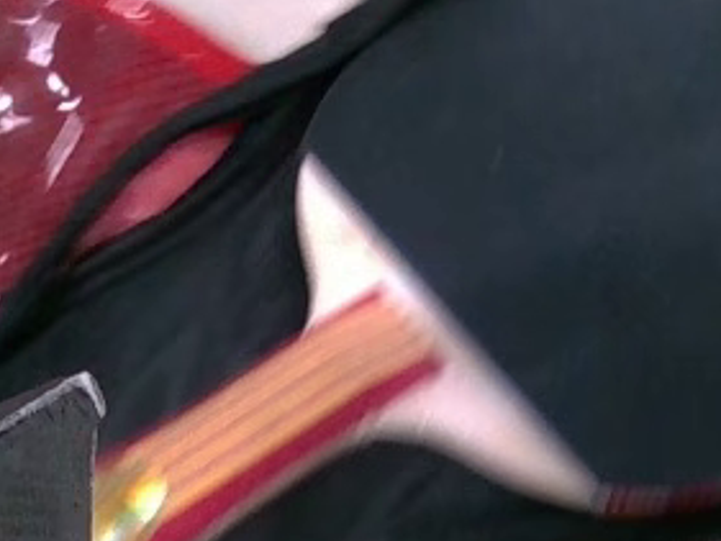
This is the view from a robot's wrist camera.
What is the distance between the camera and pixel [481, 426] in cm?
22.0 centimeters

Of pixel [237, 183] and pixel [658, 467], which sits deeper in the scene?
pixel [237, 183]

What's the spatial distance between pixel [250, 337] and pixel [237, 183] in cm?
4.3 centimeters

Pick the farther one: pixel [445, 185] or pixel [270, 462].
pixel [445, 185]

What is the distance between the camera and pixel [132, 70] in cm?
27.2 centimeters

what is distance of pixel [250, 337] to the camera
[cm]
22.9 centimeters

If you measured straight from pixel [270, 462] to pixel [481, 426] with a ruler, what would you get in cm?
4.7 centimeters

